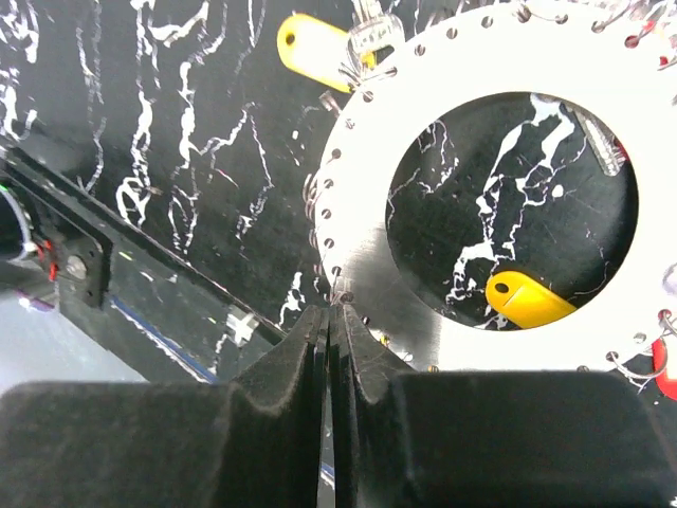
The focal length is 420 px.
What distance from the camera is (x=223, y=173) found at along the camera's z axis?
23.3cm

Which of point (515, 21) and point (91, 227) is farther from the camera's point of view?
point (91, 227)

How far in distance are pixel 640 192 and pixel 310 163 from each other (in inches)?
5.39

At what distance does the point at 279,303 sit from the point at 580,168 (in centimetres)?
16.8

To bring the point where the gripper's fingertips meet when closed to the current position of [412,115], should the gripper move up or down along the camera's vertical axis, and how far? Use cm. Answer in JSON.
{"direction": "up", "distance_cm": 7.0}

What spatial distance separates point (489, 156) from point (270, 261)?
13.1 centimetres

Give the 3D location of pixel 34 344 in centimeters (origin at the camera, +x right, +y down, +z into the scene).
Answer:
(-32.0, 9.1, 43.2)

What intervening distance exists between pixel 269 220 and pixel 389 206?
0.236 feet

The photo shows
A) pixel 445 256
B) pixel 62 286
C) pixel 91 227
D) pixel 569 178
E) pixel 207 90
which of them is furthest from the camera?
pixel 62 286

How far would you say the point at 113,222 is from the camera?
0.299 meters

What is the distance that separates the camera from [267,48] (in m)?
0.195

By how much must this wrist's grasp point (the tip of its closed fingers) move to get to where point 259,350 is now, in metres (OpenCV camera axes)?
(-0.045, 0.045, 0.127)

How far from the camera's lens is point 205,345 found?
30.1 cm

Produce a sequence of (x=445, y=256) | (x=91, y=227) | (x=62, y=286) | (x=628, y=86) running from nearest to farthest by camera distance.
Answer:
(x=628, y=86) < (x=445, y=256) < (x=91, y=227) < (x=62, y=286)

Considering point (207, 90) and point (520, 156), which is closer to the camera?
point (520, 156)

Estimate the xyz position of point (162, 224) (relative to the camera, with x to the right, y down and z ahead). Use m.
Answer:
(-0.116, -0.022, 0.272)

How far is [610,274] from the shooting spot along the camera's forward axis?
16.2 cm

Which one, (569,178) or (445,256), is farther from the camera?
(445,256)

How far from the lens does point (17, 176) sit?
12.78 inches

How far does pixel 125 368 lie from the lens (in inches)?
14.17

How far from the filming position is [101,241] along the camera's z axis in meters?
0.306

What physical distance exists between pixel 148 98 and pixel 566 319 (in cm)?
24.4

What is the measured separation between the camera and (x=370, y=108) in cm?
15.6

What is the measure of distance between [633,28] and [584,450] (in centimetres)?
15.1

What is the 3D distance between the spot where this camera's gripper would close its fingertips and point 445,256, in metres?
0.072

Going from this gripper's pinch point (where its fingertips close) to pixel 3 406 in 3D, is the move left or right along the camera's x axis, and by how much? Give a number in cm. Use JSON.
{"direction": "left", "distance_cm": 1.8}

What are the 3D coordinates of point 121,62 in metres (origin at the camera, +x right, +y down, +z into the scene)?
(-0.127, -0.114, 0.240)
